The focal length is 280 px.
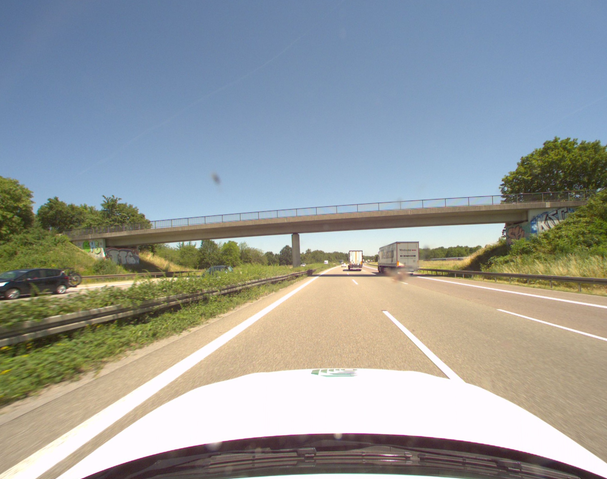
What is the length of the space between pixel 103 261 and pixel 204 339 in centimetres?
3874

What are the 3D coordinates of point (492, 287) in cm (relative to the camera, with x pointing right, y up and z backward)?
(1147, -289, -1595)

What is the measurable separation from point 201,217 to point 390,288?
2795cm

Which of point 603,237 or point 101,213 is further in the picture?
point 101,213

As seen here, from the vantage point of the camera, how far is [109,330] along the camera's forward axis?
5.99 m

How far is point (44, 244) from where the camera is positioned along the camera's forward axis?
39154 millimetres

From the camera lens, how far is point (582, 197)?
3193 cm

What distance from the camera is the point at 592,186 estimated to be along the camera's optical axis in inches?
1233

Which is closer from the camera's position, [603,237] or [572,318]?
[572,318]

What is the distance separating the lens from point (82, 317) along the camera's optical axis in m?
5.67

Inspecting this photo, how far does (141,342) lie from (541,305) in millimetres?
11878

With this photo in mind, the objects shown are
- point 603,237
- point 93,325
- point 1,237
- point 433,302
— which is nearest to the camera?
point 93,325

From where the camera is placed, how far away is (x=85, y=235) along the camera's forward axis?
136 ft

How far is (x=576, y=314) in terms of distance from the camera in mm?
7299

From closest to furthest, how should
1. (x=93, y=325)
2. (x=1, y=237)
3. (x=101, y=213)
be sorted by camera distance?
1. (x=93, y=325)
2. (x=1, y=237)
3. (x=101, y=213)

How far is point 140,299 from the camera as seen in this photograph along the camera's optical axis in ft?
22.7

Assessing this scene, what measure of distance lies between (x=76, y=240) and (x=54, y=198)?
56.7 ft

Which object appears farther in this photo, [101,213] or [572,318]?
[101,213]

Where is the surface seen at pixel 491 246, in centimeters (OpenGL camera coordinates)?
(2522, -87, -3572)

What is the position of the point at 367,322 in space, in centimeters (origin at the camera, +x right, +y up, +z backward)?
(165, -210, -696)

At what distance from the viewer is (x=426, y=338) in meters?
5.30

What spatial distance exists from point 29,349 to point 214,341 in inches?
102

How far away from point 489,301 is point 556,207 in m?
25.6
